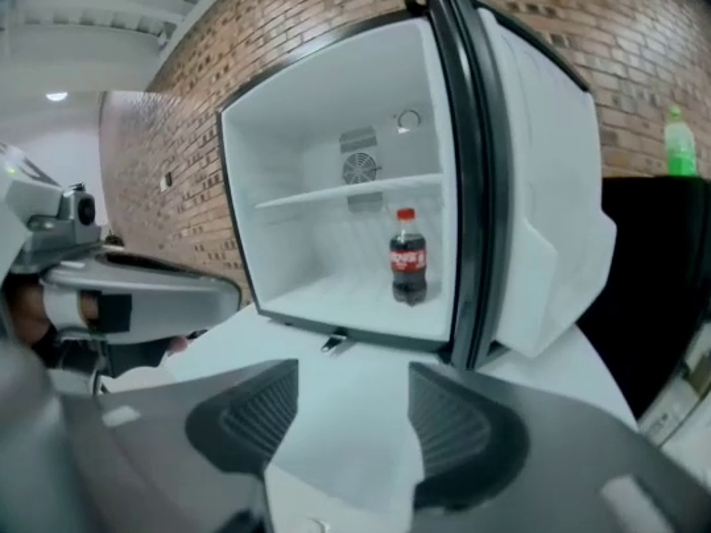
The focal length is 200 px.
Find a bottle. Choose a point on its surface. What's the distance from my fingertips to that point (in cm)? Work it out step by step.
Where the fingertips would meet: pixel (339, 361), depth: about 10.7 cm
Bottle: pixel (408, 248), depth: about 29.8 cm
Forward = object depth - fingertip depth = 29.8 - 10.7 = 19.1 cm
Right of the fingertips: about 9.4 cm
Down from the fingertips: about -8.3 cm
Total distance = sqrt(forward^2 + right^2 + down^2) = sqrt(19.1^2 + 9.4^2 + (-8.3)^2) = 22.8 cm
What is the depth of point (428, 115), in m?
0.322
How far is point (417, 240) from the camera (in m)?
0.296
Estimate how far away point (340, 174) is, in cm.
44.9
